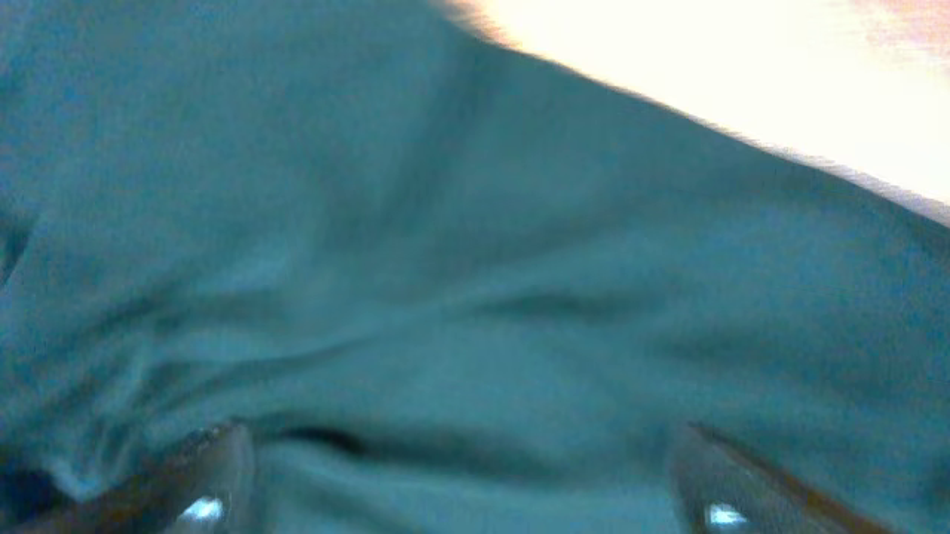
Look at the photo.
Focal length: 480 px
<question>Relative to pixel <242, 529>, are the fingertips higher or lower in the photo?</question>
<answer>Higher</answer>
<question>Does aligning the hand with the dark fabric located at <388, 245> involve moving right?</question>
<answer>No</answer>
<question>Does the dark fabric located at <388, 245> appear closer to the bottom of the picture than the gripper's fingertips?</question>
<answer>No</answer>
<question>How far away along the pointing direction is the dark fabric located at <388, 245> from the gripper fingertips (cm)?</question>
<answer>12.2</answer>
